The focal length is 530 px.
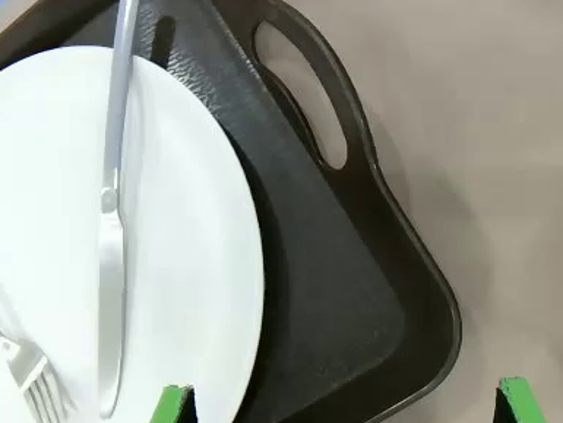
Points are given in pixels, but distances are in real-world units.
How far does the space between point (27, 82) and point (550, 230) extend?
0.284 m

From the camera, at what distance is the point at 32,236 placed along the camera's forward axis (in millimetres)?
266

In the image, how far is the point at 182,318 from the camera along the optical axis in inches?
9.24

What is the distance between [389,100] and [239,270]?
0.108 m

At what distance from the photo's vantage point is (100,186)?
0.261 m

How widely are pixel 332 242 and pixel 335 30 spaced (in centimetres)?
10.9

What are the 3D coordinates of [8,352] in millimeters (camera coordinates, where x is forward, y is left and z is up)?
(257, 151, -73)

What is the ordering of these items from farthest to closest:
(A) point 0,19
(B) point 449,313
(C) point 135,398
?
1. (A) point 0,19
2. (C) point 135,398
3. (B) point 449,313

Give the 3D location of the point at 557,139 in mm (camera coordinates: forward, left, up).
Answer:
(228, -130, 36)

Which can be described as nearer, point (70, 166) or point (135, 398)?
point (135, 398)

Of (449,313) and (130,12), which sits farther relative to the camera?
(130,12)

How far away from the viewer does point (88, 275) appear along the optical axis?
0.255 meters

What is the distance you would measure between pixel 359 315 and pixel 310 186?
0.064 meters

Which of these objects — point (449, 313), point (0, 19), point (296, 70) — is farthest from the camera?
point (0, 19)

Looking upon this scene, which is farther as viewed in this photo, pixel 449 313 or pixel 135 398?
pixel 135 398

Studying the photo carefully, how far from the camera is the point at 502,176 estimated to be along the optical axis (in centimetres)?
23.1

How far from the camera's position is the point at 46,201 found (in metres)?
0.267

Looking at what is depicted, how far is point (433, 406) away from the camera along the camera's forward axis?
22.1 centimetres

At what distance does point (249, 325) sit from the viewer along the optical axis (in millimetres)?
221

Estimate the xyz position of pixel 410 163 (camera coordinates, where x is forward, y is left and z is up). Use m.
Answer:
(0.242, -0.060, 0.023)

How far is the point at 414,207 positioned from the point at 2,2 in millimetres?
1732

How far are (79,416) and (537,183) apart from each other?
0.251 m

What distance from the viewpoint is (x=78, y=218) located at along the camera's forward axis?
26.1 cm
